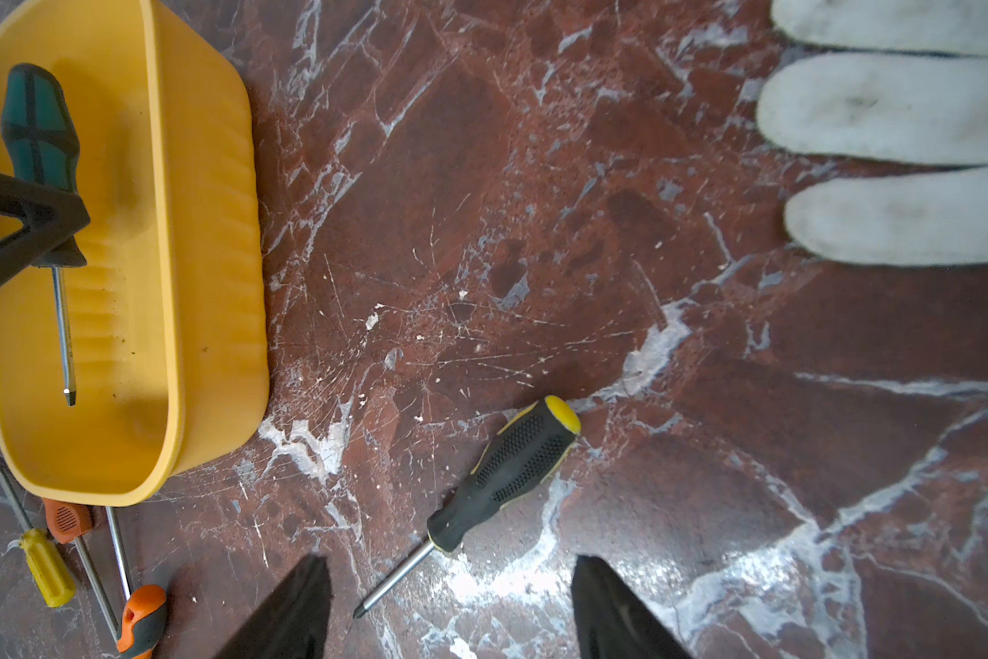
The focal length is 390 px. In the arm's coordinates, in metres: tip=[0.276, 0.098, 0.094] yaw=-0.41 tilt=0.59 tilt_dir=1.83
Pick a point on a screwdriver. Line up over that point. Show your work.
Screwdriver: pixel (528, 446)
Where the gripper would land: (513, 483)
Offset right in the image ≈ 0.007 m
Offset up in the image ≈ 0.015 m
Image right, in the arm's axes = (cos(yaw), sin(yaw)) = (cos(-0.41), sin(-0.41)) = (0.917, -0.399)
Image up, in the arm's axes = (-sin(yaw), cos(yaw)) = (0.399, 0.917)
Move = offset right × image right + offset up × image up = 0.007 × (0.917, -0.399) + 0.015 × (0.399, 0.917) = (0.012, 0.011) m
Target = tip + move = (0.276, 0.098) + (0.012, 0.011) = (0.288, 0.109) m
Distance to move = √(0.012² + 0.011²) = 0.016 m
Lined up to begin with (within 0.02 m)? 0.016 < 0.02, so yes
